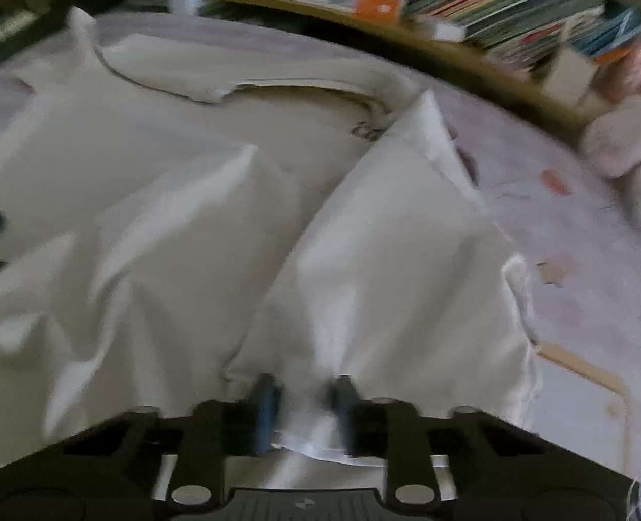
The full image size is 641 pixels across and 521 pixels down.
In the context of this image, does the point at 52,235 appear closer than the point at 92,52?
Yes

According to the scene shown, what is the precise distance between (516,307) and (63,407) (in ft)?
0.733

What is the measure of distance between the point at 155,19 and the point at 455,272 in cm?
57.4

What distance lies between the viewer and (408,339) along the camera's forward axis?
161 millimetres

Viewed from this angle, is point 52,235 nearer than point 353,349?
No

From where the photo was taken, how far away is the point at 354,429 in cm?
8.8

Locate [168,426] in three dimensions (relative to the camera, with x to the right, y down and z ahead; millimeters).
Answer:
(-34, 37, 76)

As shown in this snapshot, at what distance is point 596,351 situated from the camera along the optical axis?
211mm

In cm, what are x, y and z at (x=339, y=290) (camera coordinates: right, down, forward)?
(0.8, 1.3, 16.6)

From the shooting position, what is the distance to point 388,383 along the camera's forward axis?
151 mm

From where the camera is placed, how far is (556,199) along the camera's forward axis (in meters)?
0.308

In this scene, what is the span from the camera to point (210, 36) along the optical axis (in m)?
0.416

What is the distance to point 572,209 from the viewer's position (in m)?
0.305

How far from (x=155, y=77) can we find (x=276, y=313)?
0.303m

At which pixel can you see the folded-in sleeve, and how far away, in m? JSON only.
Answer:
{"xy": [391, 271], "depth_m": 0.177}

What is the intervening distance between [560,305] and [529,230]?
0.068 metres

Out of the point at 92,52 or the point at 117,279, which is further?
the point at 92,52

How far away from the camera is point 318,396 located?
0.446 ft
